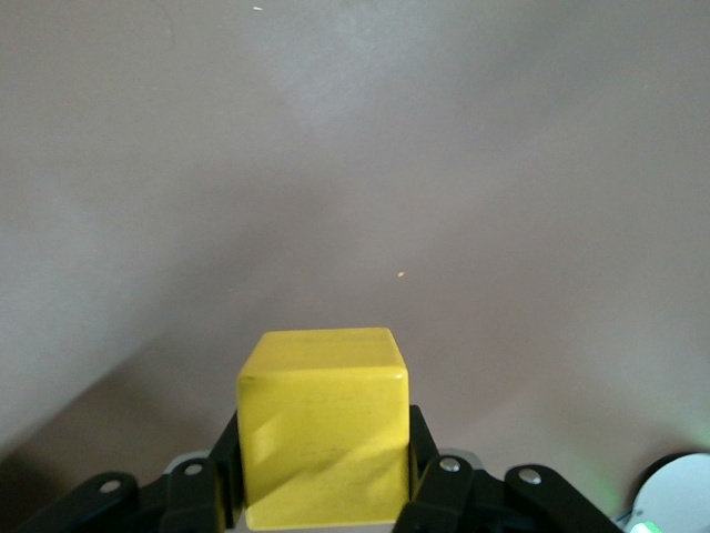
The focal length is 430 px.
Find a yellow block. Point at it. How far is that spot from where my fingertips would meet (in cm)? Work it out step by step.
Where the fingertips would meet: at (329, 424), depth ~ 16.4 cm
Yellow block: at (324, 393), depth ~ 12.2 cm
Forward = object depth - fingertip depth = 12.2 - 16.4 = -4.2 cm
Right of the fingertips ~ 0.1 cm
Down from the fingertips ~ -2.4 cm
Distance = sqrt(forward**2 + right**2 + down**2) = sqrt((-4.2)**2 + 0.1**2 + (-2.4)**2) = 4.8 cm
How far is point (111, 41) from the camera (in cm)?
34.9
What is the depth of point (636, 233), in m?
0.48
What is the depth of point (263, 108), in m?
0.38
